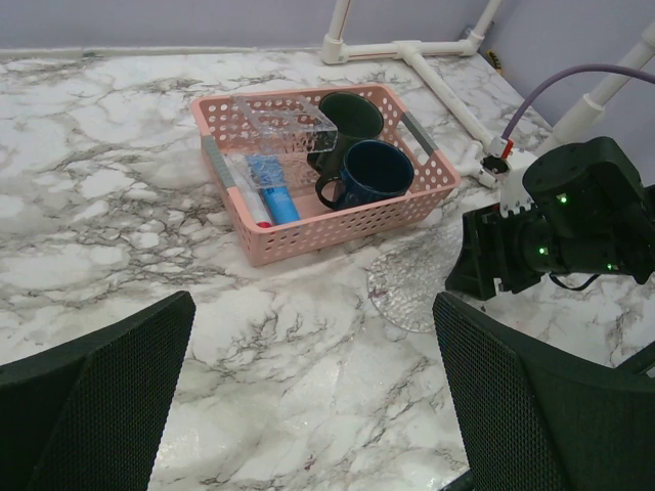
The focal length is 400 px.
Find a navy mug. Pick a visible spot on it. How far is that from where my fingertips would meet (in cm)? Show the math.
Where the fingertips would meet: pixel (312, 301), depth ≈ 14.9 cm
Navy mug: pixel (376, 173), depth ≈ 53.6 cm
Forward = object depth − fingertip depth = 53.6 − 14.9 = 38.7 cm
Right of the fingertips ≈ 6.7 cm
Down from the fingertips ≈ -12.2 cm
Distance = √(forward² + right² + down²) = √(38.7² + 6.7² + (-12.2)²) = 41.1 cm
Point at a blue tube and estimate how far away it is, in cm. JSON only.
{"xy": [264, 168], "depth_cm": 52.3}
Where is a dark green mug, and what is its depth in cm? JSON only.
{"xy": [355, 117], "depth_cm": 56.0}
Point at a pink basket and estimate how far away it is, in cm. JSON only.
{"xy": [321, 227], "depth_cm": 44.9}
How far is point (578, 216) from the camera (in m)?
0.328
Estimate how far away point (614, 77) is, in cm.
51.1
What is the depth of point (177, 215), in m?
0.478
